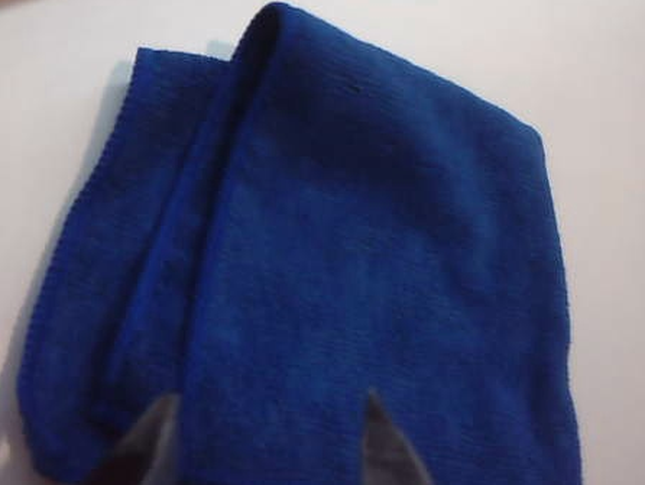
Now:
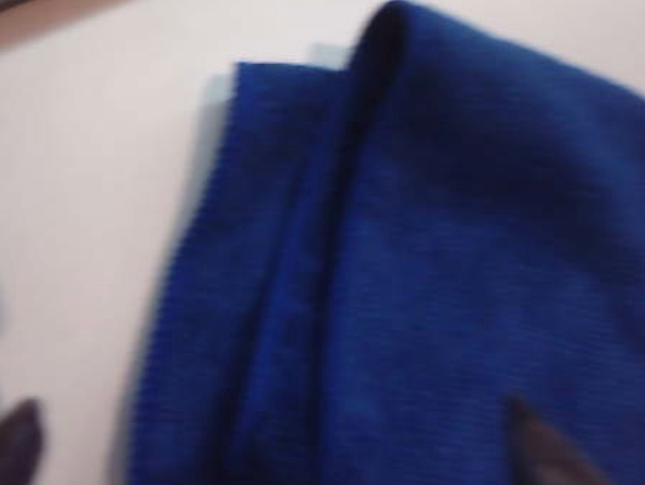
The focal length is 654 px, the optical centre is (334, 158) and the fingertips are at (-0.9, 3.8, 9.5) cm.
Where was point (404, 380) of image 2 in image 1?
[265, 315]
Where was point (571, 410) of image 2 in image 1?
[404, 346]
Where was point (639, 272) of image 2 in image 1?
[467, 238]
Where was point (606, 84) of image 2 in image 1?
[447, 84]
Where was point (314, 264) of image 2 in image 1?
[194, 219]
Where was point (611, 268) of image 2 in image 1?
[443, 233]
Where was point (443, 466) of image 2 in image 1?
[292, 383]
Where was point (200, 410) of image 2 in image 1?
[86, 334]
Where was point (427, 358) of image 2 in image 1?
[285, 299]
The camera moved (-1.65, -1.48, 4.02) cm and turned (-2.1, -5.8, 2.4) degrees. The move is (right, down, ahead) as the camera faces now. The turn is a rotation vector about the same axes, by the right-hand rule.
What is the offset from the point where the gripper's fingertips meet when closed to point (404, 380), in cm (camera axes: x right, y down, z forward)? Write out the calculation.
Match in image 1: (265, 315)
Lens distortion: small
Corrected for the turn = (265, 315) rotated by (2.1, 5.8, -2.4) degrees = (338, 290)
Shift in y = 290 − 380 = -90 px
Pixels from centre = 290 − 158 = 132 px
Depth = (focal length × move down − pixels from centre × move ahead) / shift = (654 × (-1.48) − 132 × 4.02) / (-90) = (-967.92 − 530.64) / (-90) = -1498.56 / (-90) = 16.7 cm
Right of the camera = (x − centre x) × depth / focal length = (404 − 334) × 16.7 / 654 = 1.8 cm
Down from the camera = (y − centre y) × depth / focal length = (380 − 158) × 16.7 / 654 = 5.7 cm
Offset = (right, down, depth) − fingertips = (1.8, 5.7, 16.7) − (-0.9, 3.8, 9.5) = (2.7, 1.9, 7.2) cm
Is that point where the fingertips would close? no
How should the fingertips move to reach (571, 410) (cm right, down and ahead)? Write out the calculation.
Match in image 1: (404, 346)
Lens distortion: small
Corrected for the turn = (404, 346) rotated by (2.1, 5.8, -2.4) degrees = (478, 319)
Shift in x = 478 − 571 = -93 px
Pixels from centre = 478 − 334 = 144 px
Depth = (focal length × move right − pixels from centre × move ahead) / shift = (654 × (-1.65) − 144 × 4.02) / (-93) = (-1079.1 − 578.88) / (-93) = -1657.98 / (-93) = 17.8 cm
Right of the camera = (x − centre x) × depth / focal length = (571 − 334) × 17.8 / 654 = 6.5 cm
Down from the camera = (y − centre y) × depth / focal length = (410 − 158) × 17.8 / 654 = 6.9 cm
Offset = (right, down, depth) − fingertips = (6.5, 6.9, 17.8) − (-0.9, 3.8, 9.5) = (7.4, 3.1, 8.3) cm
Is that point where the fingertips would close? no
